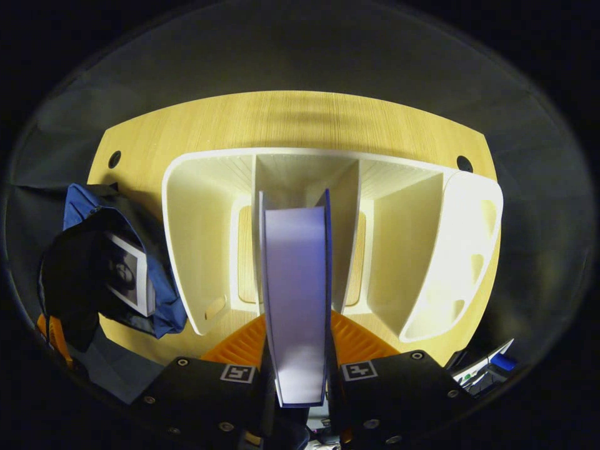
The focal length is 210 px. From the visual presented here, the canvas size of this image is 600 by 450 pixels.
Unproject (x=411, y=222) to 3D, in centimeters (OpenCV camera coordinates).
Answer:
(13.5, -0.4, 21.7)

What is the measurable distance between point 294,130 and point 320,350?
36.4 centimetres

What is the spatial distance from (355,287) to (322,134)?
12.44 inches

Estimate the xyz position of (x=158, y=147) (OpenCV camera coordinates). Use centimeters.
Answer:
(-30.9, -19.7, 33.3)

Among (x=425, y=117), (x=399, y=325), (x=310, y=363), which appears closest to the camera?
(x=310, y=363)

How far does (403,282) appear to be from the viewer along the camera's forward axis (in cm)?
22.3

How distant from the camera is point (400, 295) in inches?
8.78

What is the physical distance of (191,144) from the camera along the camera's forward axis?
333 millimetres

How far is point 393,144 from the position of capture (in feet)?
1.083

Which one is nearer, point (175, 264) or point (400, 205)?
point (175, 264)

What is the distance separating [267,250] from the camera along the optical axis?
0.354 feet

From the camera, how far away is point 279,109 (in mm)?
329

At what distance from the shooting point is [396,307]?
0.227m

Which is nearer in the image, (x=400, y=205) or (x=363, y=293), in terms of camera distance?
(x=400, y=205)

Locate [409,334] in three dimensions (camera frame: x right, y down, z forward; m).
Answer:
(0.140, 0.155, 0.191)

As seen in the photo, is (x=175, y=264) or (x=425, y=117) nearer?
(x=175, y=264)

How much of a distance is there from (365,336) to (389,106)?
0.452 m

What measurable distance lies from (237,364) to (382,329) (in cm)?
37.2

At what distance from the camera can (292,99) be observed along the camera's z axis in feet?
1.075

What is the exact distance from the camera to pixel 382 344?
8.6 centimetres

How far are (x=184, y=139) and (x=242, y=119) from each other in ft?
0.434

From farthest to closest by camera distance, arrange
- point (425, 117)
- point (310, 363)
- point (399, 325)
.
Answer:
point (425, 117)
point (399, 325)
point (310, 363)

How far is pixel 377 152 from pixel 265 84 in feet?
0.847
